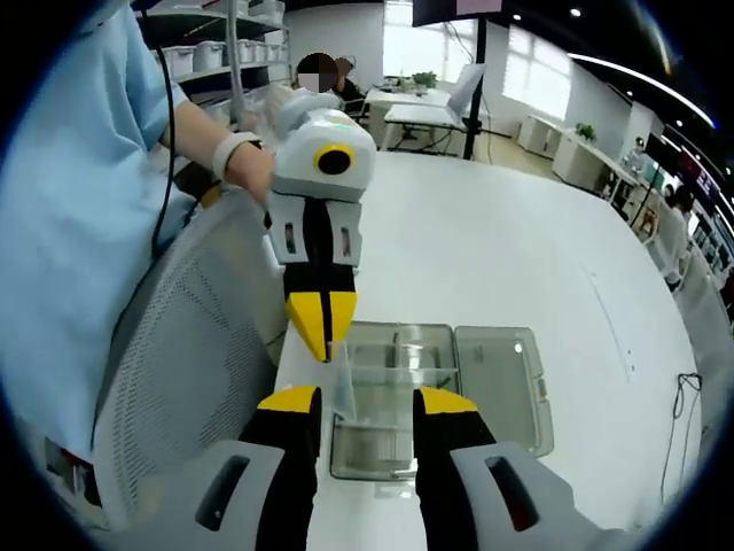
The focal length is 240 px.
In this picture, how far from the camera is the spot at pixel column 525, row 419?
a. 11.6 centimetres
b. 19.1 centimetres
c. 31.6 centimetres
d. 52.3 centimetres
b
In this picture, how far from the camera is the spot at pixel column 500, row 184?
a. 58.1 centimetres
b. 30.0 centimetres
a
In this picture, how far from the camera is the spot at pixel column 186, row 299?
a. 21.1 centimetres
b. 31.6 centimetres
a
